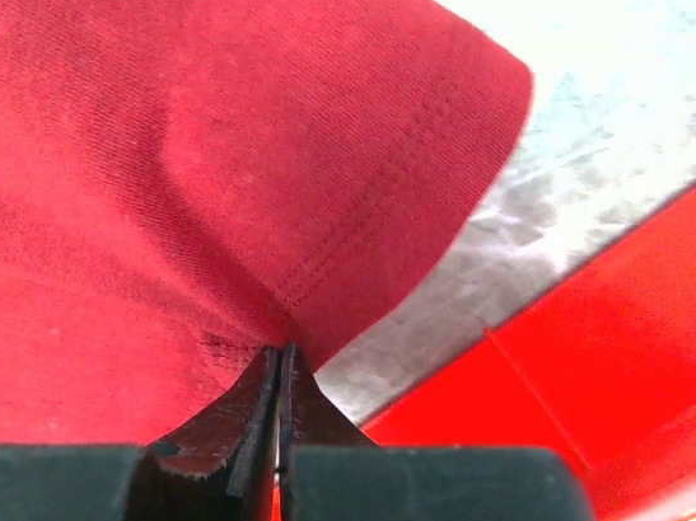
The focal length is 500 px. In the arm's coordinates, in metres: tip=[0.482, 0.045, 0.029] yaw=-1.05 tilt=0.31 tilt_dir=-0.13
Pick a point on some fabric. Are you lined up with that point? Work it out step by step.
Fabric: at (145, 187)
Going straight down, the gripper lands at: (281, 355)
Offset right in the image ≈ -0.029 m
Offset up in the image ≈ 0.057 m
Image right, in the arm's axes = (cos(yaw), sin(yaw)) = (cos(-1.05), sin(-1.05)) = (0.498, -0.867)
Image up, in the arm's axes = (-sin(yaw), cos(yaw)) = (0.867, 0.498)
Move = offset right · image right + offset up · image up = -0.029 · (0.498, -0.867) + 0.057 · (0.867, 0.498) = (0.035, 0.054) m
Target = tip + move = (0.482, 0.045) + (0.035, 0.054) = (0.517, 0.099) m
Distance to move = √(0.035² + 0.054²) = 0.064 m
Lined up (within 0.02 m)? 0.064 ≥ 0.02, so no
